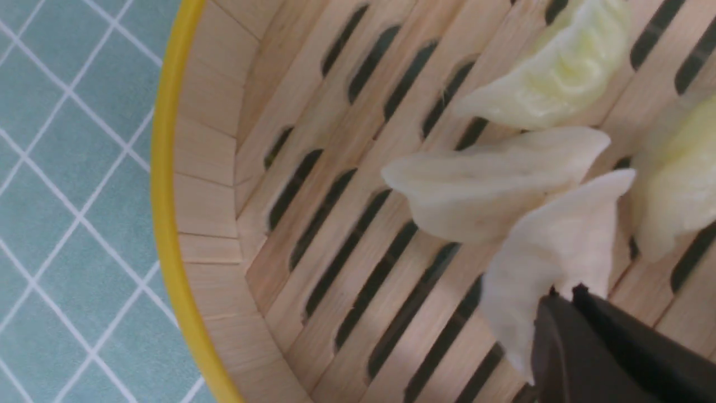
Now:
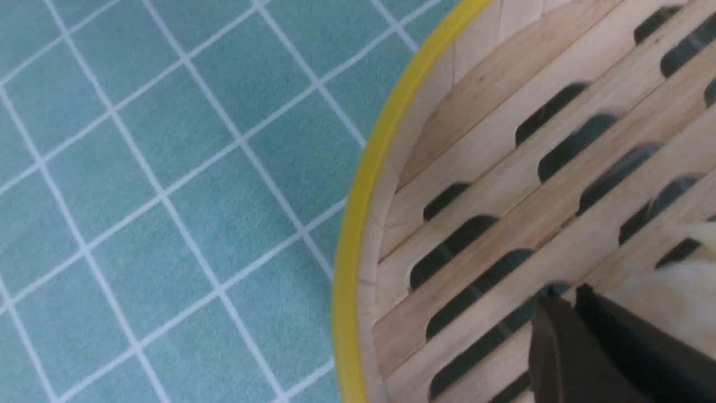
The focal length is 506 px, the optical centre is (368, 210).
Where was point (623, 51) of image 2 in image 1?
out of view
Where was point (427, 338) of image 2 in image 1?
[290, 270]
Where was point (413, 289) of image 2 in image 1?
[270, 231]
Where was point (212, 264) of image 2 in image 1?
[135, 265]
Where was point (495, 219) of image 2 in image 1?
[320, 150]
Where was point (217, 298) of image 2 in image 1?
[145, 292]
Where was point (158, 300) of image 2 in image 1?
[101, 309]
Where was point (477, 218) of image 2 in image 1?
[306, 154]
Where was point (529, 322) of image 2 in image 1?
[366, 230]
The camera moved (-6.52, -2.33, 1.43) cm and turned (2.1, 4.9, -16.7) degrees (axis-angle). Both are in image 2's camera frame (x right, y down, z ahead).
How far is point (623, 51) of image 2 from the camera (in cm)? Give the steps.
In image 1: out of view, so can't triangulate
Estimated depth ≈ 16.1 cm
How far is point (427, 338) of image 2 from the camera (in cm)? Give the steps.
In image 1: (290, 270)
Lens distortion: small
Corrected for the turn = (290, 270) rotated by (-2.1, -4.9, 16.7) degrees = (228, 258)
Disparity in x = 228 − 427 = -199 px
Pixels from centre = 228 − 368 = -140 px
Depth = (focal length × move right − pixels from centre × move ahead) ÷ disparity = (506 × (-6.52) − (-140) × 1.43) ÷ (-199) = (-3299.12 − (-200.2)) ÷ (-199) = -3098.92 ÷ (-199) = 15.6 cm
